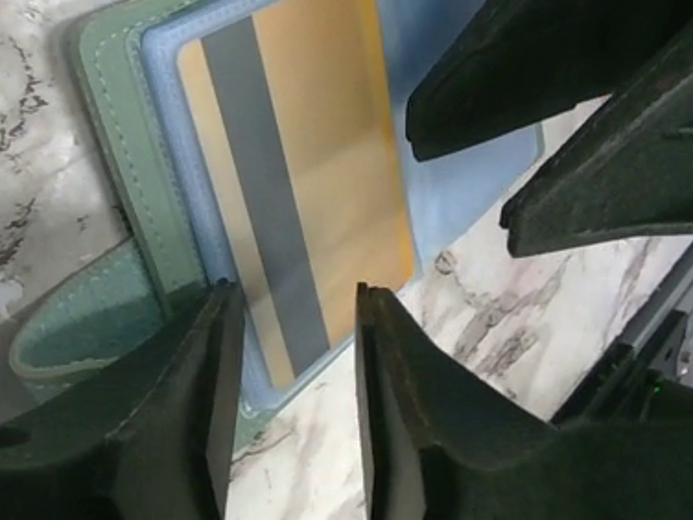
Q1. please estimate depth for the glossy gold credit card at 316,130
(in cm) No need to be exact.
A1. around 16 centimeters

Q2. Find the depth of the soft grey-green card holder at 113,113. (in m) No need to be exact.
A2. around 0.12 meters

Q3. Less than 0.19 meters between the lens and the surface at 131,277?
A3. yes

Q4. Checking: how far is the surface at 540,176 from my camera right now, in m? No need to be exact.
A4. around 0.14 meters

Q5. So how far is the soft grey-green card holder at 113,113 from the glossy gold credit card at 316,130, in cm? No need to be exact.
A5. around 5 centimeters

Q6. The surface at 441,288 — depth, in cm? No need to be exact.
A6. around 24 centimeters

